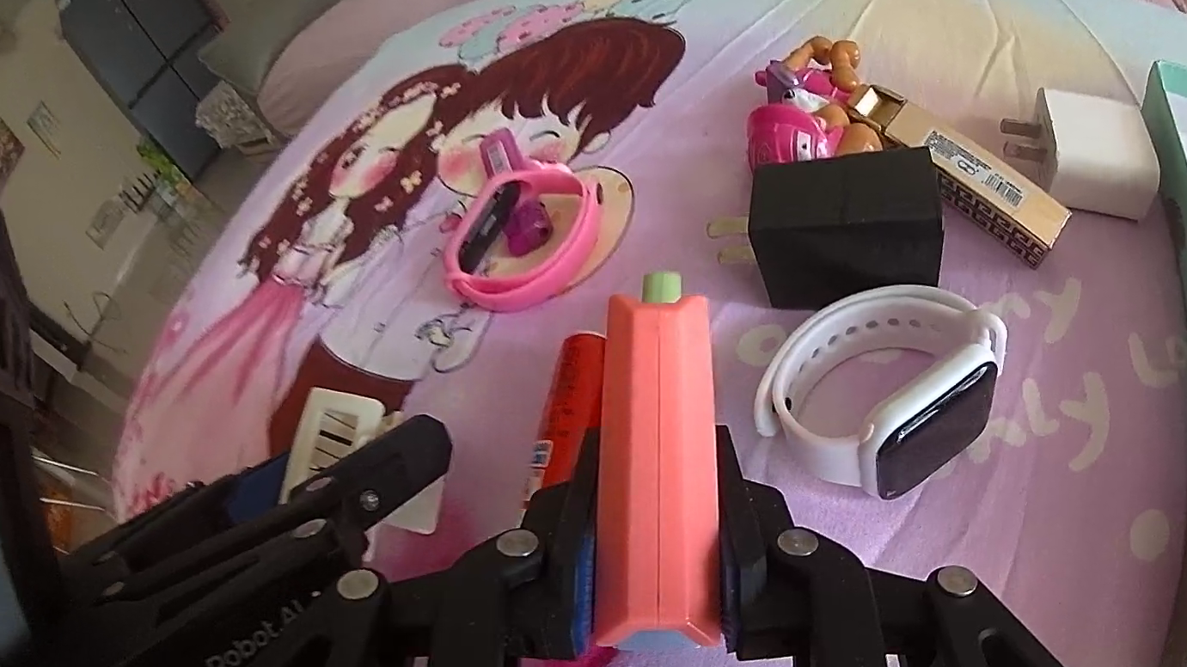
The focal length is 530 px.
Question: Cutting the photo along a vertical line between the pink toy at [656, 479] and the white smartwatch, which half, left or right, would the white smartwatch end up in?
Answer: right

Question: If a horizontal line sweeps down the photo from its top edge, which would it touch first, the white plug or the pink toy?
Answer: the white plug

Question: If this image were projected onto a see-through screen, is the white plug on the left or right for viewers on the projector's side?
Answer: right

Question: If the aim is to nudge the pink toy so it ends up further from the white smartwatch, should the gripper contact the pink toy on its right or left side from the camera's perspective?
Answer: right

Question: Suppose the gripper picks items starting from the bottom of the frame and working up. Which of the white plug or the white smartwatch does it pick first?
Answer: the white smartwatch

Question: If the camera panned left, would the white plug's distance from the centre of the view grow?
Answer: yes

